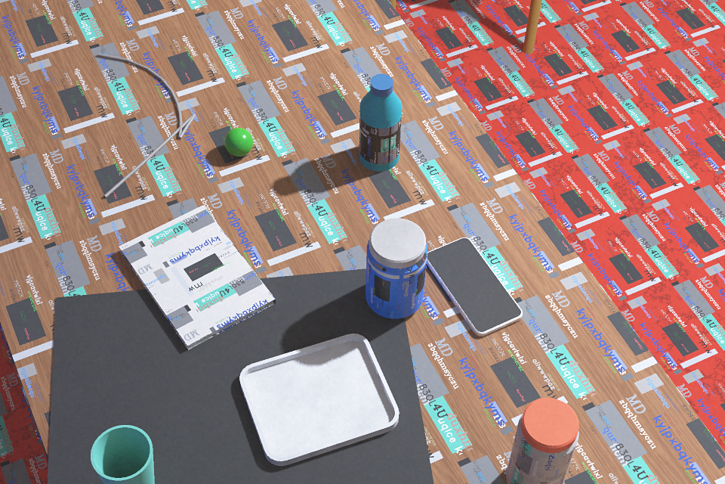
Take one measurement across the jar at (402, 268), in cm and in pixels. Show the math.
Real size ~ 7.1 cm
Edges: (366, 268), (425, 269)
Size in the image = sqrt((425 - 366)**2 + (269 - 268)**2) = 59 px
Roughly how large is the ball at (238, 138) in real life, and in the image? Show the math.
Real size ~ 3.8 cm
Edges: (238, 128), (238, 156)
Size in the image = 156 - 128 = 28 px
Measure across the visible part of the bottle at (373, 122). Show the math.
Real size ~ 5.5 cm
Edges: (359, 122), (400, 122)
Size in the image = 400 - 359 = 41 px
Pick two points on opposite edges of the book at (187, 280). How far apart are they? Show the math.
Real size ~ 12.6 cm
Edges: (156, 303), (235, 248)
Size in the image = sqrt((235 - 156)**2 + (303 - 248)**2) = 96 px
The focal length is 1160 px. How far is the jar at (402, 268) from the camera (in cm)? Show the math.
Depth = focal length * real size / size in the image = 1160 * 7.1 / 59 = 139.6 cm
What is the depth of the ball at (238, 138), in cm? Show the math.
Depth = focal length * real size / size in the image = 1160 * 3.8 / 28 = 157.4 cm
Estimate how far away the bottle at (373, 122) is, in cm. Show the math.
Depth = focal length * real size / size in the image = 1160 * 5.5 / 41 = 155.6 cm
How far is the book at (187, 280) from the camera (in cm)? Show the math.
Depth = focal length * real size / size in the image = 1160 * 12.6 / 96 = 152.2 cm
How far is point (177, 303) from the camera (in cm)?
146.1
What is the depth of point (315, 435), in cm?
135.9
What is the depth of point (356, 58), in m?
1.753
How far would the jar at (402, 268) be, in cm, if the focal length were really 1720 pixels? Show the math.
Depth = focal length * real size / size in the image = 1720 * 7.1 / 59 = 207.0 cm
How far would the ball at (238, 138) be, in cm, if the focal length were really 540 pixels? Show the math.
Depth = focal length * real size / size in the image = 540 * 3.8 / 28 = 73.3 cm
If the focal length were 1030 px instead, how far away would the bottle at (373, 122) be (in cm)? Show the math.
Depth = focal length * real size / size in the image = 1030 * 5.5 / 41 = 138.2 cm
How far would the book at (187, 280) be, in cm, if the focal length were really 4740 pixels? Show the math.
Depth = focal length * real size / size in the image = 4740 * 12.6 / 96 = 622.1 cm
